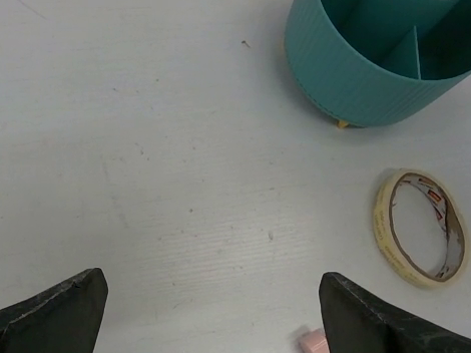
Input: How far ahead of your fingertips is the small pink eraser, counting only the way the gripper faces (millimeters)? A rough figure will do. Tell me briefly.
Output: 45 millimeters ahead.
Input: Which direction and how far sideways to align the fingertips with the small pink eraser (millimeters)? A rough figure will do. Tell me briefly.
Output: 73 millimeters right.
